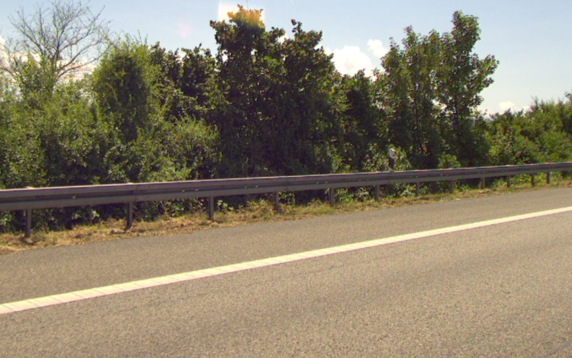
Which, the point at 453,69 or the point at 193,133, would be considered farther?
the point at 453,69

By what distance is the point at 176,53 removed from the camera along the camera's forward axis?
18.4 metres

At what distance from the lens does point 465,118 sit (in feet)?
93.4

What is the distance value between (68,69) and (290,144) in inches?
261

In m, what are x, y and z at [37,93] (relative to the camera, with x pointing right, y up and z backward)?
(-5.36, 1.77, -13.45)

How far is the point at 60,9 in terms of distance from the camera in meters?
14.7

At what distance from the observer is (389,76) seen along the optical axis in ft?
80.9

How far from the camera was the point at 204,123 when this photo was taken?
1640cm

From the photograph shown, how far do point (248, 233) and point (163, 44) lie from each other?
8981 millimetres

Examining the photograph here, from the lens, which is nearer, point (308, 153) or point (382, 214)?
point (382, 214)

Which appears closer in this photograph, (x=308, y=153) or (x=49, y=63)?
(x=49, y=63)

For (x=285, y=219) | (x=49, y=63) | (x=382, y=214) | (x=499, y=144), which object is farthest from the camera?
(x=499, y=144)

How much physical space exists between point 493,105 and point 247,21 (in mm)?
15553

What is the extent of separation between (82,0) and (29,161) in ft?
17.5

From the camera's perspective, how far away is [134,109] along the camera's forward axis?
14.6m

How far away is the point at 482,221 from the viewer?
12747 mm

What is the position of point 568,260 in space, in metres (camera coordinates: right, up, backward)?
(3.35, -0.94, -8.78)

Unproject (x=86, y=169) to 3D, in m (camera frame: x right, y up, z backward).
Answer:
(-4.17, 0.16, -13.26)

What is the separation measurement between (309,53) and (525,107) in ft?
65.3

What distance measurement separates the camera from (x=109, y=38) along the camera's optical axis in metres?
16.5

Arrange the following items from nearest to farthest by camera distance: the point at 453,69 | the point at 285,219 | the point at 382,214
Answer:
the point at 285,219 → the point at 382,214 → the point at 453,69

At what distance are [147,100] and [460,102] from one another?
16638mm

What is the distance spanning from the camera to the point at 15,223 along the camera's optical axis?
11132 millimetres
